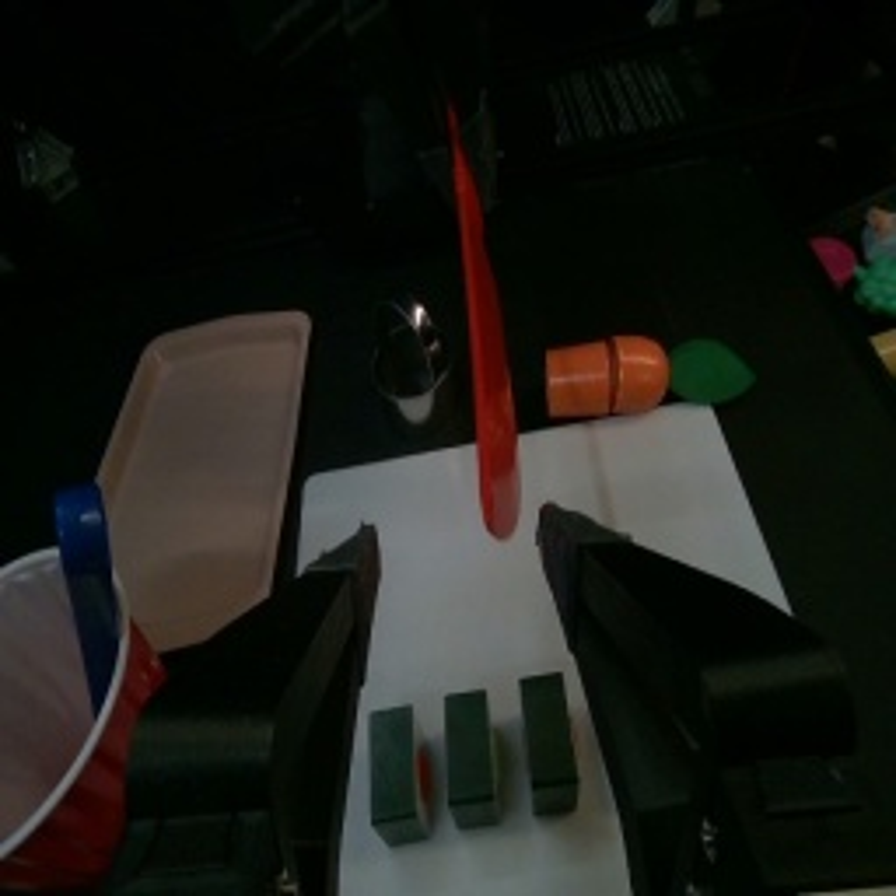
Given the pink tray and the sushi blocks, return the one farther from the camera.
Answer: the pink tray
gripper aperture needed for the sushi blocks?
Answer: 1.9 centimeters
